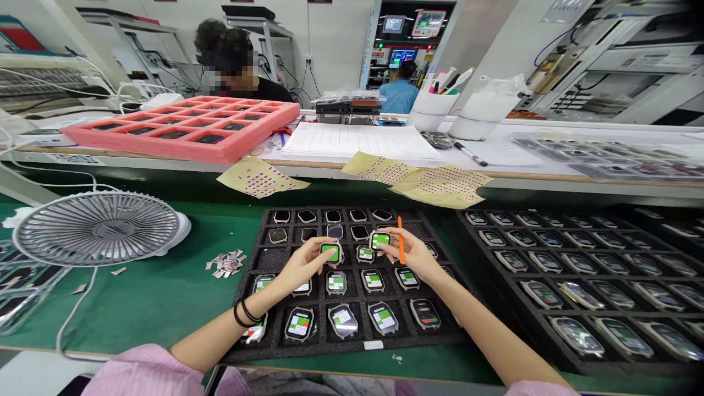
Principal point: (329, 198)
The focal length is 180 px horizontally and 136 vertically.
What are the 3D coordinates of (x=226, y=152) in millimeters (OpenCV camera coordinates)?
(-162, -97, 276)

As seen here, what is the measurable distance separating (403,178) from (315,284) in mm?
314

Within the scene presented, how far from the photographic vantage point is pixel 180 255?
15.81 inches

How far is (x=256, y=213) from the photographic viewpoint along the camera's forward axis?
0.52 m

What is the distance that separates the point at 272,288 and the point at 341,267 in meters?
0.15

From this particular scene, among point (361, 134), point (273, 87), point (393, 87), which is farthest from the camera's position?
point (393, 87)

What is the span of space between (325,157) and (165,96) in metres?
0.63

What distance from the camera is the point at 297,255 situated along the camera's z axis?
28.6 cm

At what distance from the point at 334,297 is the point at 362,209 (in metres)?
0.28

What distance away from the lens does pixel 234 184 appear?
0.38m

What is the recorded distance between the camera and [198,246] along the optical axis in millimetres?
423

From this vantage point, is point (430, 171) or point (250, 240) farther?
point (250, 240)

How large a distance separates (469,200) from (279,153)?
39.7 cm

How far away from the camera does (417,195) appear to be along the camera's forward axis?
0.37 m

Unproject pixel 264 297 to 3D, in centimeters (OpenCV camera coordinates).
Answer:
(-9.5, 18.7, 25.2)

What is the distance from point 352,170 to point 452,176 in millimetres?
183

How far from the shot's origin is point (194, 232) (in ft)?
1.50

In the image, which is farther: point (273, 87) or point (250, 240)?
point (273, 87)

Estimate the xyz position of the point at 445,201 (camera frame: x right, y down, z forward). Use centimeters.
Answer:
(25.0, 0.7, 37.7)

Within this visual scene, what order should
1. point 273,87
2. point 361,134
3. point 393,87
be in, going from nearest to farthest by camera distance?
point 361,134 < point 273,87 < point 393,87

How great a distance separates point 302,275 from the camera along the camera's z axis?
26.6 cm

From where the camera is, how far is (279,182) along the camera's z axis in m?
0.36
